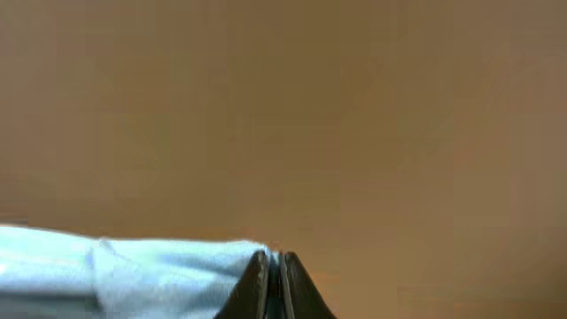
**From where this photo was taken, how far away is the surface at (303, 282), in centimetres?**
6.9 cm

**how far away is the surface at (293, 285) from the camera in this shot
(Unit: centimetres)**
6.7 cm

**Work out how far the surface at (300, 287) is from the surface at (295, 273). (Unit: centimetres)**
0.8 cm

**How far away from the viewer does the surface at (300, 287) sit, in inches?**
2.6 in

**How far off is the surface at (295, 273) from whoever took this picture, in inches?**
2.9 in

